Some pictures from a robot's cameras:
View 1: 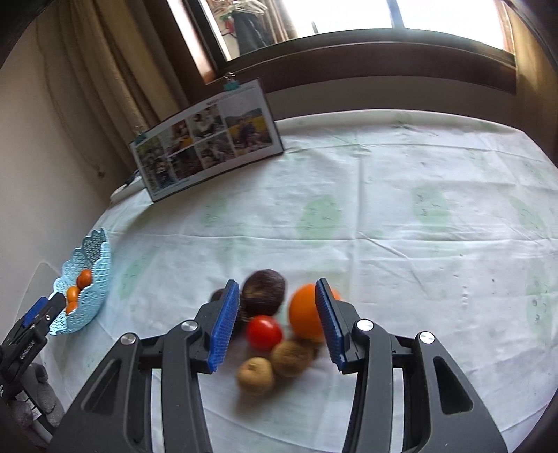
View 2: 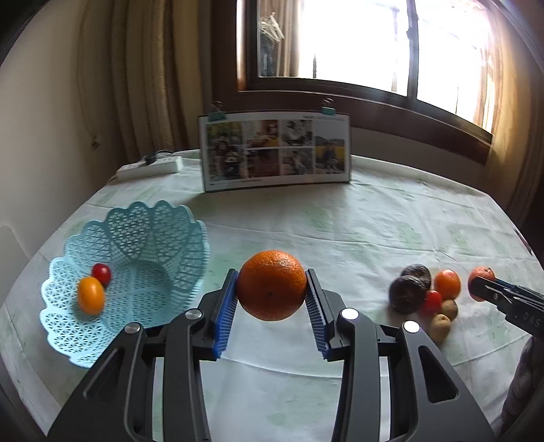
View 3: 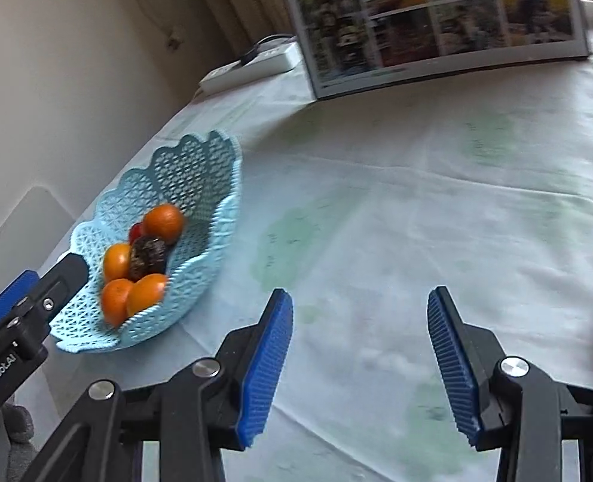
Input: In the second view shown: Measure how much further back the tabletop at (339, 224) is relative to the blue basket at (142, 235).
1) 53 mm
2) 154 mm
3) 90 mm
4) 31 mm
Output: 1
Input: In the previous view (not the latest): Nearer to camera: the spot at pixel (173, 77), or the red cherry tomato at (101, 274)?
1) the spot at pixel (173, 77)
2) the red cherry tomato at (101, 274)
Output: 2
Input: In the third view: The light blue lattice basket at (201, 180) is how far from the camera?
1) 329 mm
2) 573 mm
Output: 1
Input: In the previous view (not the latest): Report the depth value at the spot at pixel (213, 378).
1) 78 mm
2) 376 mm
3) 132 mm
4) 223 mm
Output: 3
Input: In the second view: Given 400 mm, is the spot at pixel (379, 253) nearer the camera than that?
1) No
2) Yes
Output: 2
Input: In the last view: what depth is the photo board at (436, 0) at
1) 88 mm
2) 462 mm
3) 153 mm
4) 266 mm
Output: 4
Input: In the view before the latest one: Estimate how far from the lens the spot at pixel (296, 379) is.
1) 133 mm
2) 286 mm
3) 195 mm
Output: 1
